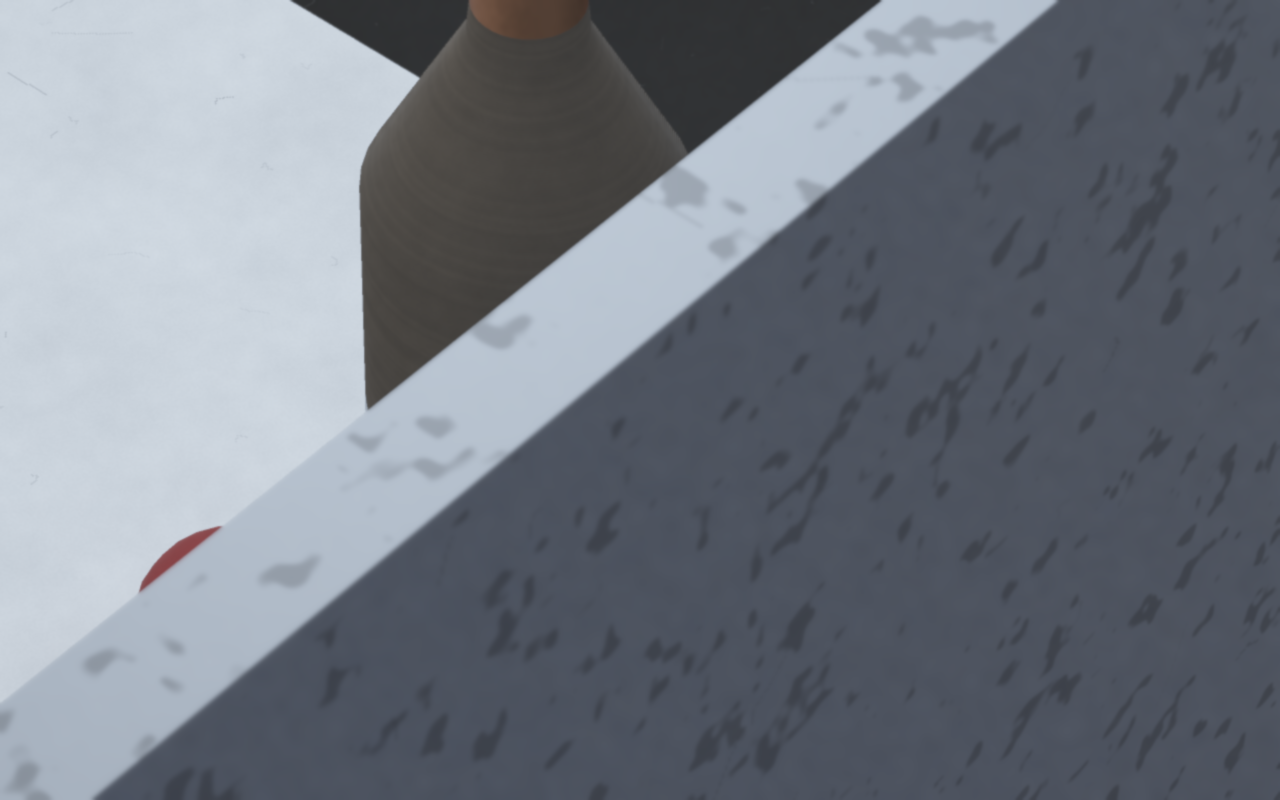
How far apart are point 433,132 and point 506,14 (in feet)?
0.143

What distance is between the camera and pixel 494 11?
3.553 ft

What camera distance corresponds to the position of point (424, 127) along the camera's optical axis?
111.2 cm

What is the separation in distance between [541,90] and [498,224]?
0.120 feet

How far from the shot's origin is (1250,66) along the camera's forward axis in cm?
74.1

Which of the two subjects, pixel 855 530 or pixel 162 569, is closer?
pixel 855 530

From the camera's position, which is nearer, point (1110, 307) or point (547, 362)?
point (547, 362)

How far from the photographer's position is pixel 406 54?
2591 millimetres

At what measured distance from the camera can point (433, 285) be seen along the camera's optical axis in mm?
1117

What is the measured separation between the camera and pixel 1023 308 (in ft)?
2.343

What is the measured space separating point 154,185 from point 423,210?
37.9cm

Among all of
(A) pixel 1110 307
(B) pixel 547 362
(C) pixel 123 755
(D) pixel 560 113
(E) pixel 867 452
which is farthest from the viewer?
(D) pixel 560 113

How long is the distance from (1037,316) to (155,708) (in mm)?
210

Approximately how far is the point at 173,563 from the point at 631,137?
0.813 ft

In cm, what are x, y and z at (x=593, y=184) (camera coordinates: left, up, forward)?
(1.2, 5.5, 110.6)

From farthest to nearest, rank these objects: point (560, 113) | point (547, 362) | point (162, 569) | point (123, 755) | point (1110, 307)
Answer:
point (162, 569)
point (560, 113)
point (1110, 307)
point (547, 362)
point (123, 755)

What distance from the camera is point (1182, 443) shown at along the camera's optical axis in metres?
0.805

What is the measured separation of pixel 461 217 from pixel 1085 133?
425 millimetres

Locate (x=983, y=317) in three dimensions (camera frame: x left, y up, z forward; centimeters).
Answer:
(-5.5, 1.3, 70.3)

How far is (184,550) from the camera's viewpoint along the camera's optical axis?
128.9 centimetres

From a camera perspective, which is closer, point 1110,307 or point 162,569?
point 1110,307

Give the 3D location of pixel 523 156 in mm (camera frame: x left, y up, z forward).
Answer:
(29, 61, 1099)

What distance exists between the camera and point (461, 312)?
1.119 meters
